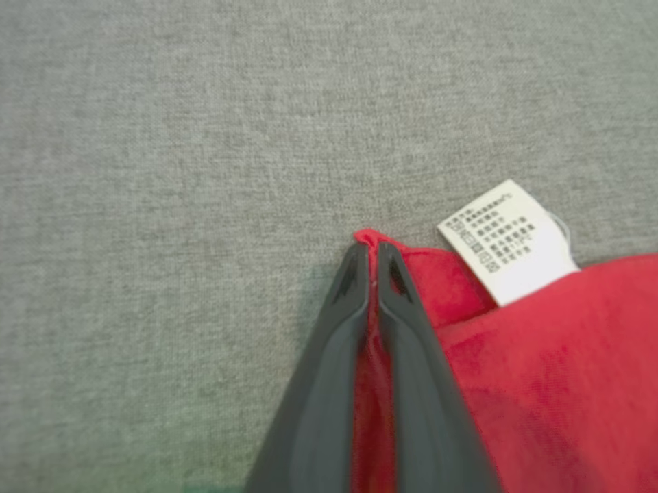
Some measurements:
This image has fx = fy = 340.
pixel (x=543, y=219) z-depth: 84 mm
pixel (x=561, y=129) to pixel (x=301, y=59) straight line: 81 mm
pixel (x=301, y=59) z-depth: 99 mm
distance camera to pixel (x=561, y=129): 93 mm
